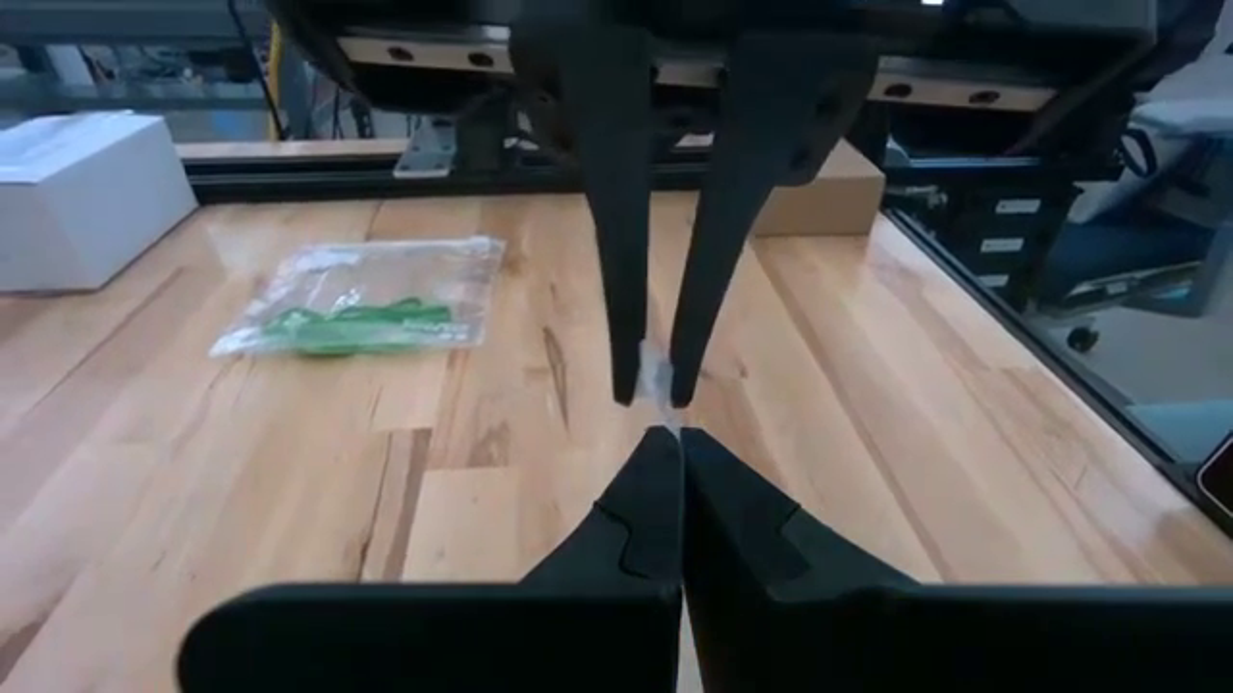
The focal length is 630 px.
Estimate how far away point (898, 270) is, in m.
0.477
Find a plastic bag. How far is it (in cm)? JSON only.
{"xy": [357, 297], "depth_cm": 43.5}
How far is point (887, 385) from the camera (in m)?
0.364
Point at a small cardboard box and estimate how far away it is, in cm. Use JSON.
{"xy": [97, 193], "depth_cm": 44.1}
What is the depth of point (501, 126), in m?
0.592
